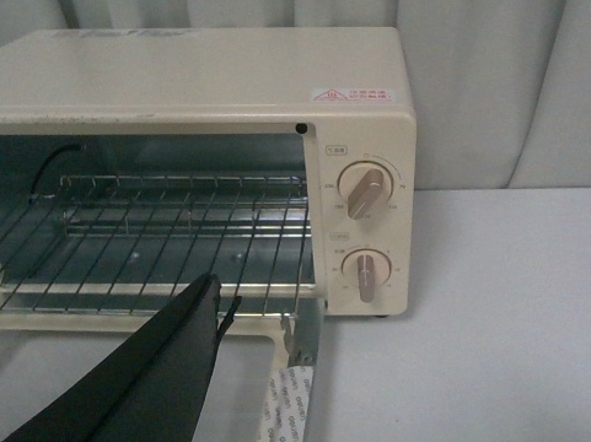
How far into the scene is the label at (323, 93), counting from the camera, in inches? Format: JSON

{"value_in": 12.8}

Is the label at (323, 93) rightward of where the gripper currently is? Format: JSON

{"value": false}

